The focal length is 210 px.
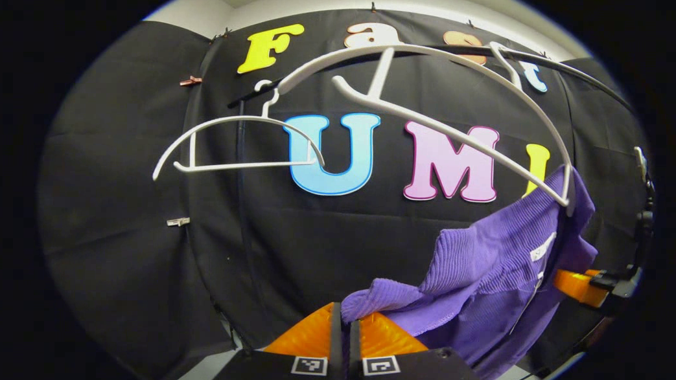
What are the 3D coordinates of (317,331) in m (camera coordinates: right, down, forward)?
(-0.012, 0.086, 0.087)

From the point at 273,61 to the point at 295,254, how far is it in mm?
899

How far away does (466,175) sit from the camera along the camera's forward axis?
0.606 metres

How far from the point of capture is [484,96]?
569 millimetres

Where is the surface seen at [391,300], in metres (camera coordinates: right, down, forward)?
(0.034, 0.078, 0.110)

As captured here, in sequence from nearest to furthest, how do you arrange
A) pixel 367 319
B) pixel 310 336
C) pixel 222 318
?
pixel 310 336 → pixel 367 319 → pixel 222 318

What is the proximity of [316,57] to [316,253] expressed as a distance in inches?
33.96

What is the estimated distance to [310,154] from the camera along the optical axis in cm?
68.2

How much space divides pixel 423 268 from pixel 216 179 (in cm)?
89.6

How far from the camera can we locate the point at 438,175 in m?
0.620

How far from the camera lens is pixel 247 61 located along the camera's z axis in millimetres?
690

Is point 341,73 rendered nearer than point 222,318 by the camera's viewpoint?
Yes

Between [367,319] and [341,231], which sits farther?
[341,231]

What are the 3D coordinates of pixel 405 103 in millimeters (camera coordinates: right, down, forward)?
(229, -346, 635)

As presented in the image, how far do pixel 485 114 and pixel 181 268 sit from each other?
1.442 meters

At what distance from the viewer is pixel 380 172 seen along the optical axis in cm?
65.8

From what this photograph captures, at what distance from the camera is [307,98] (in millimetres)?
691

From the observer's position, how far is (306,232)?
27.73 inches

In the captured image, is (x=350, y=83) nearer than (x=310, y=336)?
No

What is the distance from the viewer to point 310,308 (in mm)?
761

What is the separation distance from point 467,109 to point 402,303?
764 millimetres

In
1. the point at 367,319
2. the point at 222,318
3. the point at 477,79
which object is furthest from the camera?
the point at 222,318

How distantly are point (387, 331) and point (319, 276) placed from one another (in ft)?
2.303
